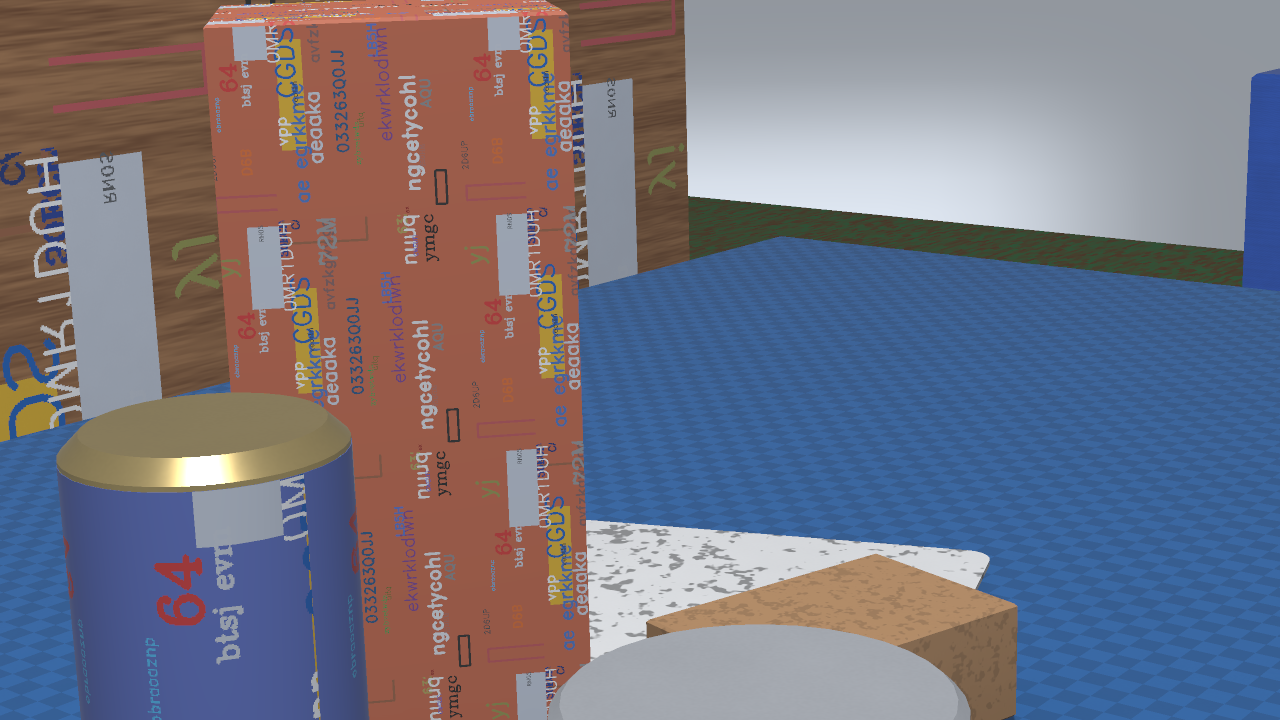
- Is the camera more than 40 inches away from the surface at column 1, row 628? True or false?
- False
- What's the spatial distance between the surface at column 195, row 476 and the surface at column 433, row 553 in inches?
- Roughly 5.2 inches
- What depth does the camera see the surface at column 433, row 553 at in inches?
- Roughly 18.7 inches
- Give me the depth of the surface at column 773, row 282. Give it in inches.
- Roughly 45.9 inches
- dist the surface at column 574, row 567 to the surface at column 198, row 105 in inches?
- Roughly 24.6 inches
